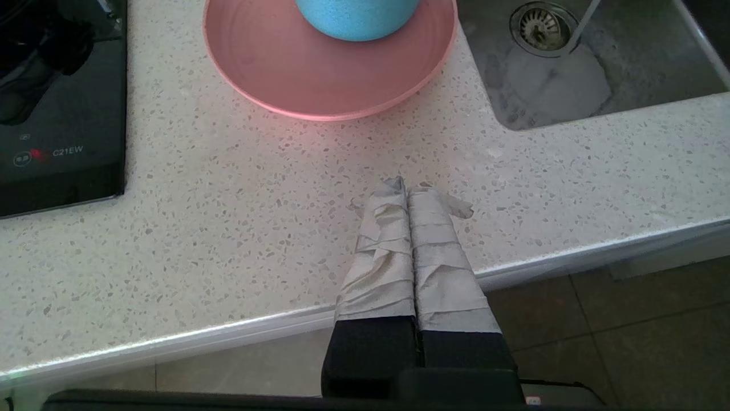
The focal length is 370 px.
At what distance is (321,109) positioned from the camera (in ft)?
0.884

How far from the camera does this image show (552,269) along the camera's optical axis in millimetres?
279

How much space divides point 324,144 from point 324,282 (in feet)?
0.335

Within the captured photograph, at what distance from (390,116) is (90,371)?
287 mm

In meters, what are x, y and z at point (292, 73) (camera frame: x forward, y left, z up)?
(0.289, 0.058, 0.107)

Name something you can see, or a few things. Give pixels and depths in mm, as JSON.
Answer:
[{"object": "plate", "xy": [320, 74], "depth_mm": 292}]

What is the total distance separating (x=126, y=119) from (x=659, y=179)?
409 millimetres

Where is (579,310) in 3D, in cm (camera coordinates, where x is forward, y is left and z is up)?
(87.7, -50.5, -23.8)

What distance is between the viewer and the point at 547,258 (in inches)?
10.01

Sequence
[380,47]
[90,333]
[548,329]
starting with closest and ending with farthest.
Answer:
1. [90,333]
2. [380,47]
3. [548,329]

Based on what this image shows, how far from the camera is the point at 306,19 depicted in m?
0.307

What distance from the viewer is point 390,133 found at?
0.281 m

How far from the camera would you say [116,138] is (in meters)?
0.279

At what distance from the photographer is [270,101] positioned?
268 millimetres

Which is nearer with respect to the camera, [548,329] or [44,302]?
[44,302]

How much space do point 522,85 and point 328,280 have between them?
218 millimetres

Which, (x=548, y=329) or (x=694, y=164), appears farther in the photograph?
(x=548, y=329)

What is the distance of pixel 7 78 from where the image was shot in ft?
0.975
